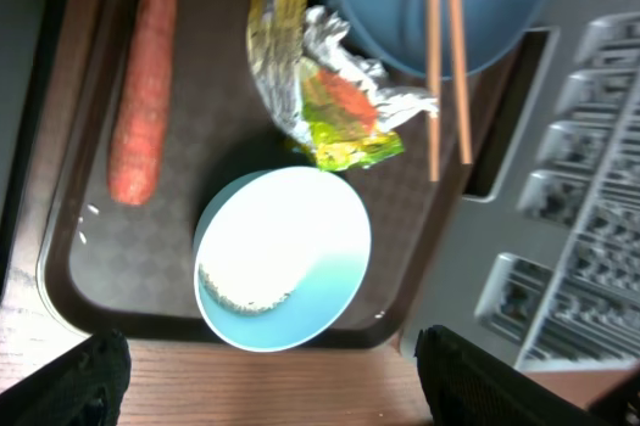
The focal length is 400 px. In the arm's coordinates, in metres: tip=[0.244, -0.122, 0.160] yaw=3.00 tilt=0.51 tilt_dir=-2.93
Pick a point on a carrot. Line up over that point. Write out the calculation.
Carrot: at (143, 108)
Where the gripper would land: (146, 204)
Error right in the picture ≈ 0.002 m
Error up in the picture ≈ 0.051 m
Picture right, in the arm's axes = (cos(yaw), sin(yaw)) = (cos(3.00), sin(3.00)) = (-0.990, 0.141)
Picture up, in the arm's axes = (-sin(yaw), cos(yaw)) = (-0.141, -0.990)
Move = error right · picture right + error up · picture up = 0.002 · (-0.990, 0.141) + 0.051 · (-0.141, -0.990) = (-0.009, -0.050) m
New position = tip + move = (0.244, -0.122) + (-0.009, -0.050) = (0.235, -0.172) m
Length of the move = √((-0.009)² + (-0.050)²) = 0.051 m
Lined up before moving (within 0.02 m)? 0.051 ≥ 0.02, so no
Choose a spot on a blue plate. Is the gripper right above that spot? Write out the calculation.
Blue plate: at (384, 11)
Where the gripper would land: (146, 204)
Error right in the picture ≈ 0.172 m
Error up in the picture ≈ 0.114 m
Picture right, in the arm's axes = (cos(yaw), sin(yaw)) = (cos(3.00), sin(3.00)) = (-0.990, 0.141)
Picture up, in the arm's axes = (-sin(yaw), cos(yaw)) = (-0.141, -0.990)
Move = error right · picture right + error up · picture up = 0.172 · (-0.990, 0.141) + 0.114 · (-0.141, -0.990) = (-0.186, -0.089) m
New position = tip + move = (0.244, -0.122) + (-0.186, -0.089) = (0.058, -0.211) m
Length of the move = √((-0.186)² + (-0.089)²) = 0.206 m
Lined up (within 0.02 m)? 0.206 ≥ 0.02, so no
